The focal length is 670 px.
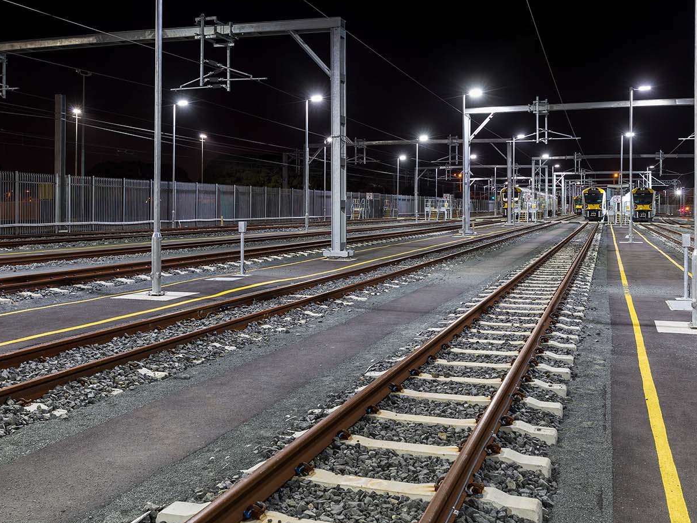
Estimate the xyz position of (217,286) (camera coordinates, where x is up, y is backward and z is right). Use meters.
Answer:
(-0.59, -15.91, -3.10)

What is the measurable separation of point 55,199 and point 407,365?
33.2m

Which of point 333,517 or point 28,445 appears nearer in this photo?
point 333,517

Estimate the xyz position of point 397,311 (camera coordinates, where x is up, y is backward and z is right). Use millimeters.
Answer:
(-948, -12693, 928)

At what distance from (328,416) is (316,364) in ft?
8.66

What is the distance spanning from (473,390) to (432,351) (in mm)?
1626

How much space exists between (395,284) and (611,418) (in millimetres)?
10651

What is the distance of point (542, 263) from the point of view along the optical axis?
22.1m

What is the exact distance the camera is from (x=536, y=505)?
4250 mm

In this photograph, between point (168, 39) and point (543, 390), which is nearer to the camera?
point (543, 390)

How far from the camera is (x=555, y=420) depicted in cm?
618

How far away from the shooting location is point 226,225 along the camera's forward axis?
50.6 meters

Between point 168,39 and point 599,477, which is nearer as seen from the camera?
point 599,477

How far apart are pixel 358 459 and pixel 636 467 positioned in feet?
6.93

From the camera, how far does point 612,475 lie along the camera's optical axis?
4.89 metres

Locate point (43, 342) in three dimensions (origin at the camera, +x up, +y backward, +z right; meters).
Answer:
(-1.14, -9.51, -4.29)

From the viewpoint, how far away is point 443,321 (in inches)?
443

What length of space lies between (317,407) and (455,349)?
112 inches

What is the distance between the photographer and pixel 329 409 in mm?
6434

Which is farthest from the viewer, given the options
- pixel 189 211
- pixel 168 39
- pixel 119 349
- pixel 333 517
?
pixel 189 211

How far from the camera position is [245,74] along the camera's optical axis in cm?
2187

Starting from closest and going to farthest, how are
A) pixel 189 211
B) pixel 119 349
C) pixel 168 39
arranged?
1. pixel 119 349
2. pixel 168 39
3. pixel 189 211

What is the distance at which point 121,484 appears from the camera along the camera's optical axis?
4815 mm
